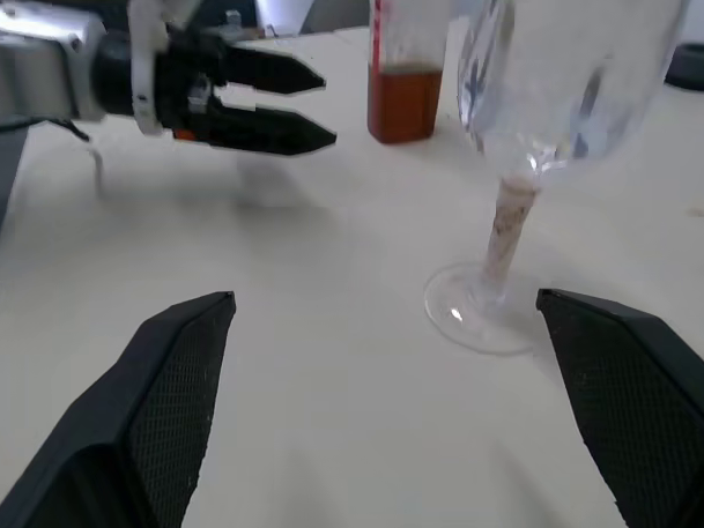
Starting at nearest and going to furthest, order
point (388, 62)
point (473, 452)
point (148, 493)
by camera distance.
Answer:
point (148, 493) → point (473, 452) → point (388, 62)

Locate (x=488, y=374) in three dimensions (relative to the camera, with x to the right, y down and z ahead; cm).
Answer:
(6.7, 5.5, 22.5)

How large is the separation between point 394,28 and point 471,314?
0.229m

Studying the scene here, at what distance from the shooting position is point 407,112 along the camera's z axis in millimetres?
399

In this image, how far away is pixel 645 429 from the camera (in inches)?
2.69

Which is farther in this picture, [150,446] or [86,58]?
[86,58]

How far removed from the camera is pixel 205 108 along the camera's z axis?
265 millimetres

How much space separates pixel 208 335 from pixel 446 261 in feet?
0.729

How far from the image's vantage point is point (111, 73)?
26.8 cm

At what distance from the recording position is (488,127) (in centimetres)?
16.4

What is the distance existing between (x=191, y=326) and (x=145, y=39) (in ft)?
0.783

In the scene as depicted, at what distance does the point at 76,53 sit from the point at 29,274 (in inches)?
5.56

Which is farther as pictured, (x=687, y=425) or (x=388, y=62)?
(x=388, y=62)

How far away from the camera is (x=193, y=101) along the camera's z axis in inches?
10.41

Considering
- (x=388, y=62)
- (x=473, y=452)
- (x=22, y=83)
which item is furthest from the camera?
(x=388, y=62)

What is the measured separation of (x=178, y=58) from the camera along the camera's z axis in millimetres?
264

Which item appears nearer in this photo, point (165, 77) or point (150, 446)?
point (150, 446)

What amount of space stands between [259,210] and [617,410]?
0.290 meters

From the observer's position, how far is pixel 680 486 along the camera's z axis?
0.062 metres

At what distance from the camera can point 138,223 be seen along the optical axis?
0.325m

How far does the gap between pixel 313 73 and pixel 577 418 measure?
12.15 inches

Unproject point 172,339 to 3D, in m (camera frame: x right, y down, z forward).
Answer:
(-0.028, 0.012, 0.070)

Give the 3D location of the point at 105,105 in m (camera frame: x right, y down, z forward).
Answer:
(-0.156, -0.100, 0.281)
